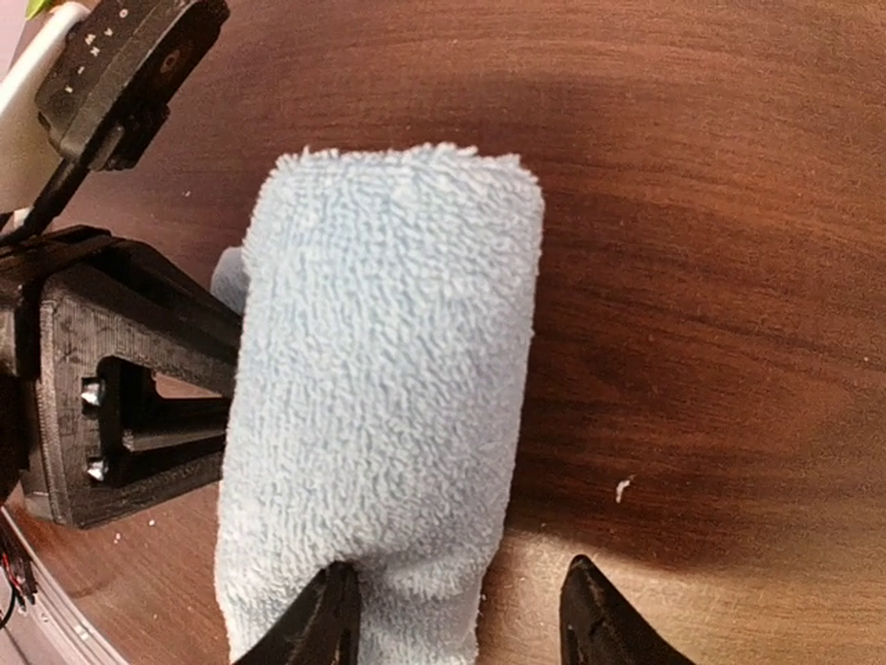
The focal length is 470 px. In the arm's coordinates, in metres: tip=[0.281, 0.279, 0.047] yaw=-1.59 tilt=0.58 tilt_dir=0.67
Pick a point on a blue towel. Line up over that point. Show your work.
Blue towel: at (385, 270)
Going straight down, the gripper lands at: (457, 581)
Offset right in the image ≈ -0.003 m
Offset up in the image ≈ 0.064 m
Image right, in the arm's axes = (cos(yaw), sin(yaw)) = (cos(-1.59), sin(-1.59)) = (-0.019, -1.000)
Image up, in the arm's axes = (-sin(yaw), cos(yaw)) = (1.000, -0.019)
Move = offset right · image right + offset up · image up = -0.003 · (-0.019, -1.000) + 0.064 · (1.000, -0.019) = (0.064, 0.002) m
Target = tip + move = (0.281, 0.279) + (0.064, 0.002) = (0.345, 0.281) m
Distance to move = √(0.064² + 0.002²) = 0.064 m
Lined up before the move (within 0.02 m)? 0.064 ≥ 0.02, so no
